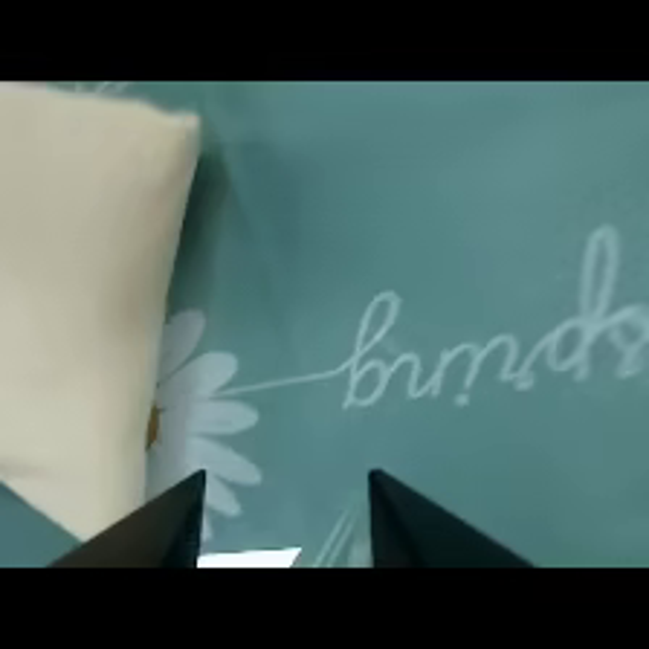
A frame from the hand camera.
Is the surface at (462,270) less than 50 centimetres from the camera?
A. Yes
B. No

A.

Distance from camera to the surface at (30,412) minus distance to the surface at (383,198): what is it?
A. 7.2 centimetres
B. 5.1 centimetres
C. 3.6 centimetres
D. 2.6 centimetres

B.

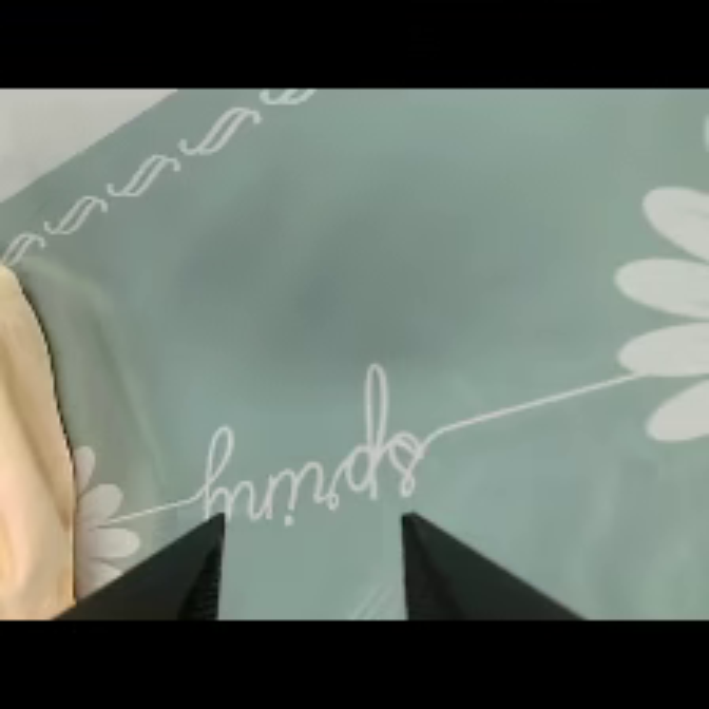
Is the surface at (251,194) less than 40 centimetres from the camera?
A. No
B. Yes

B.

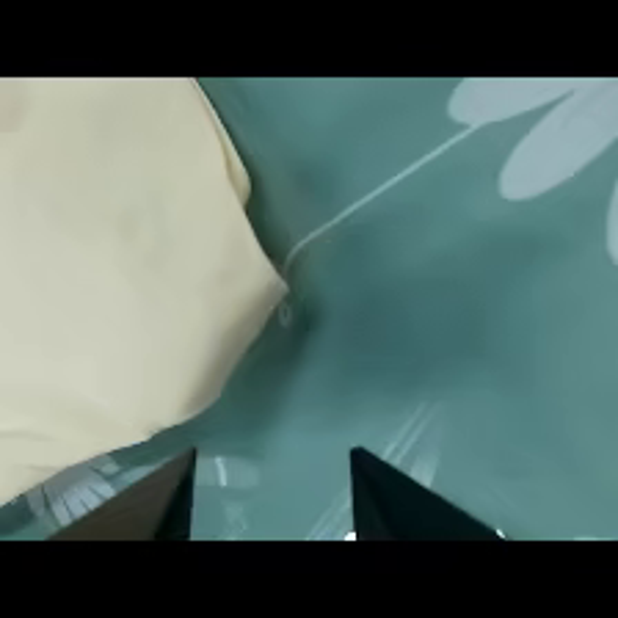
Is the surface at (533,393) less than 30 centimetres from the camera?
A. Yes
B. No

A.

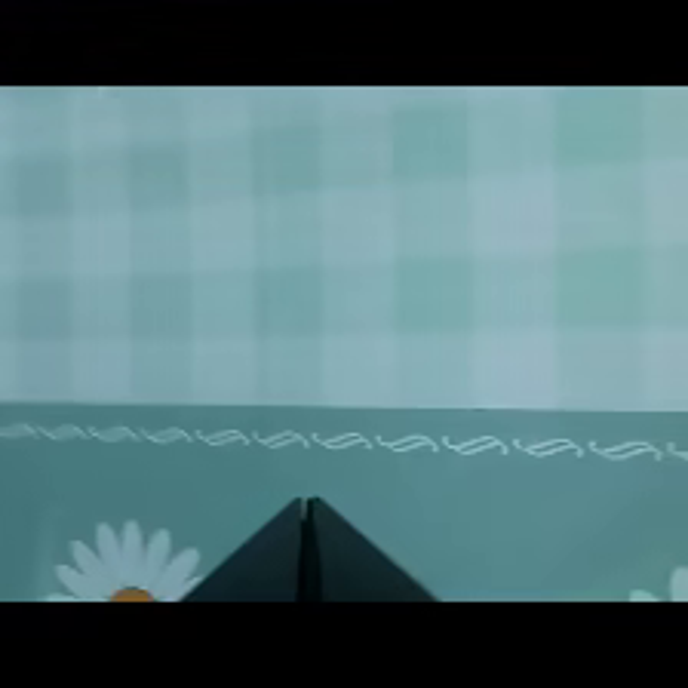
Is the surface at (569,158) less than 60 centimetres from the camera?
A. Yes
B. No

A.

